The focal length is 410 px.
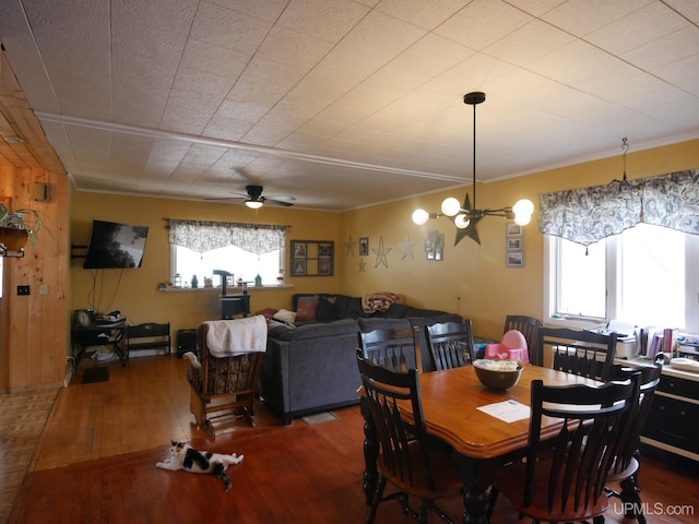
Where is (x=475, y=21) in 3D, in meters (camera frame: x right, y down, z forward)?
(0.55, -1.04, 1.78)

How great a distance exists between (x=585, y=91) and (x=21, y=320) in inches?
219

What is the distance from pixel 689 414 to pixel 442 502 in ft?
6.02

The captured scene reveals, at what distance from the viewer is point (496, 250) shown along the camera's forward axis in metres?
4.87

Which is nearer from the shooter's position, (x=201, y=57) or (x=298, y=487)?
(x=201, y=57)

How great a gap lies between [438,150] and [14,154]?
3.97m

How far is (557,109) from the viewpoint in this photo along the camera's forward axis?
110 inches

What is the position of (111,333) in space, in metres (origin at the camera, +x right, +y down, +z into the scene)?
(-3.34, 1.00, 5.75)

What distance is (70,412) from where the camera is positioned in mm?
3871

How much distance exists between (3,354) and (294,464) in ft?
11.9

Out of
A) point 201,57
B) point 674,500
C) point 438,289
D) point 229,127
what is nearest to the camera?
point 201,57

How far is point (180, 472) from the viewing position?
279 cm

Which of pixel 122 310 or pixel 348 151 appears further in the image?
pixel 122 310

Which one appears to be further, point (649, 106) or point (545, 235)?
point (545, 235)

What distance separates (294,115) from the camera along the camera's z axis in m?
2.96

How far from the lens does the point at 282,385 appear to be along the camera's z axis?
360 cm

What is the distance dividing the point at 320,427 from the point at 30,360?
334 cm

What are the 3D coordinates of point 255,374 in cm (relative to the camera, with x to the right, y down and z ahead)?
(-83, 100, 361)

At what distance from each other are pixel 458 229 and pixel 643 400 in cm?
373

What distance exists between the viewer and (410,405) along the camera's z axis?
1998 mm

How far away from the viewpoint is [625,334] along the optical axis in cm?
341

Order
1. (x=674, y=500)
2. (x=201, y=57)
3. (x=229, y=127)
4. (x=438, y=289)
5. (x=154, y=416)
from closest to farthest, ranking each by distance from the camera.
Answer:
(x=201, y=57) < (x=674, y=500) < (x=229, y=127) < (x=154, y=416) < (x=438, y=289)

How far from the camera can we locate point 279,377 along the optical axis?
143 inches
